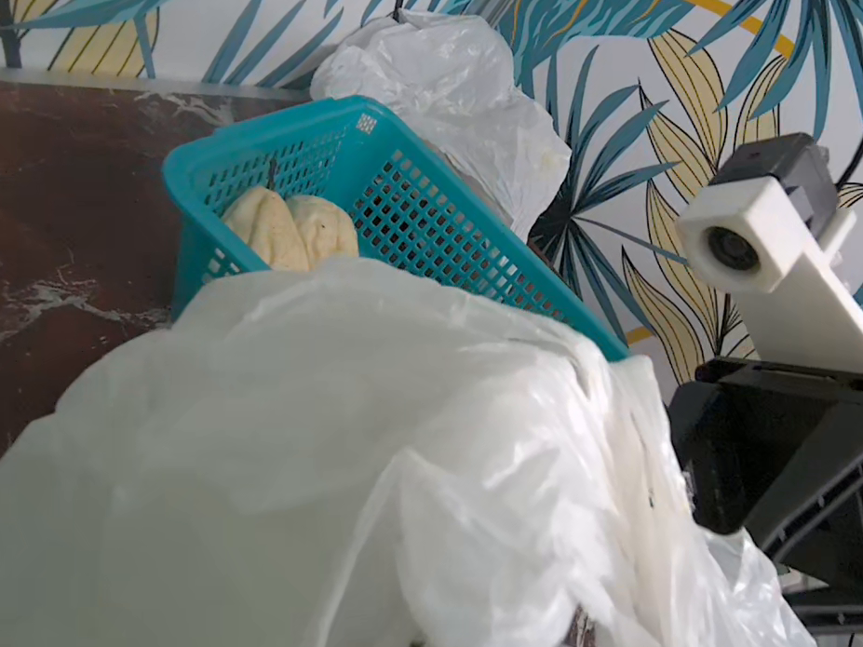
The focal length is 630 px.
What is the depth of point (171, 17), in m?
0.538
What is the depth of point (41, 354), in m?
0.333
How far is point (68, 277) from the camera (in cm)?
37.1
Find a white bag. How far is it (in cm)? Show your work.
Pixel: (434, 64)
Opposite edges: (358, 31), (566, 171)
Span in the image = √((566 − 358)² + (171 − 31)²) = 251 px
Actual span ≈ 28.6 cm
Distance = focal length × actual span / span in the image = 630 × 28.6 / 251 = 71.8 cm
